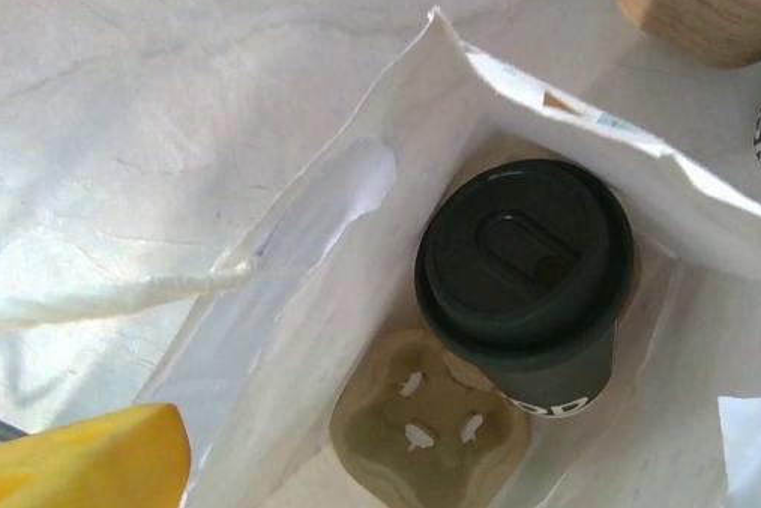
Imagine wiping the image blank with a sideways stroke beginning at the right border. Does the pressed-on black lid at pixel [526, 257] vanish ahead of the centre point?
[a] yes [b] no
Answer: a
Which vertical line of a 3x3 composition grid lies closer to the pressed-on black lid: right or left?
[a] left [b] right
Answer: b
